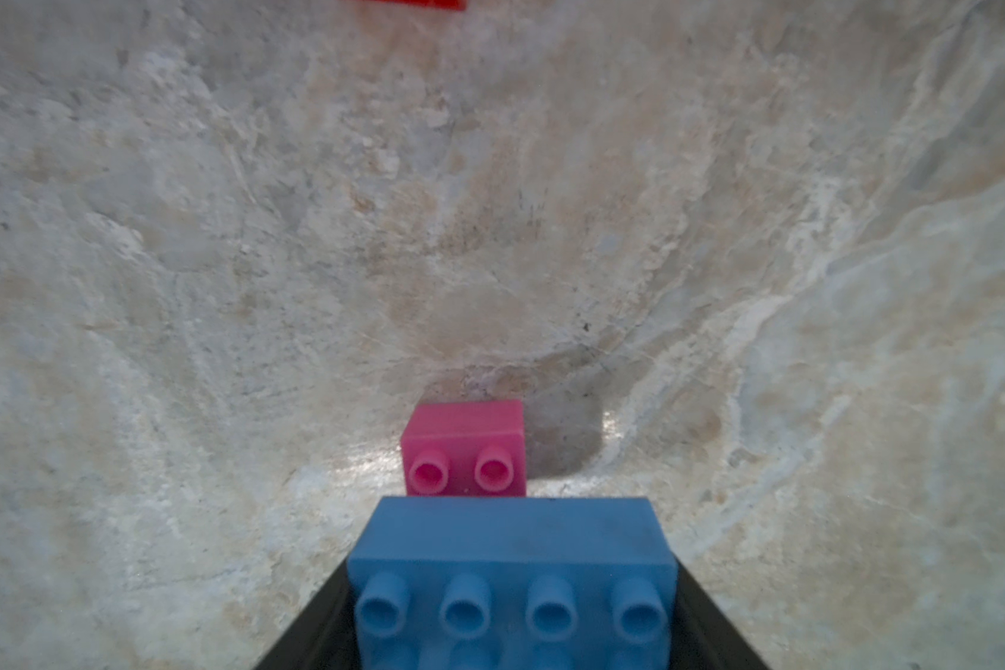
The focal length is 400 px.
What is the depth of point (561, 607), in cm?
7.5
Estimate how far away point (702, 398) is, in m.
0.12
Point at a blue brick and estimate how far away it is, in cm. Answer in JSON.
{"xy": [512, 553], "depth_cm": 7.7}
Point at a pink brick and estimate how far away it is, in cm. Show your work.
Location: (464, 446)
Edge pixels: (401, 451), (524, 447)
Size in the image = √((524 − 401)² + (451 − 447)²) = 123 px
Real size ≈ 3.1 cm
Depth = focal length × real size / size in the image = 400 × 3.1 / 123 = 10.1 cm
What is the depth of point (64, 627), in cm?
13.8
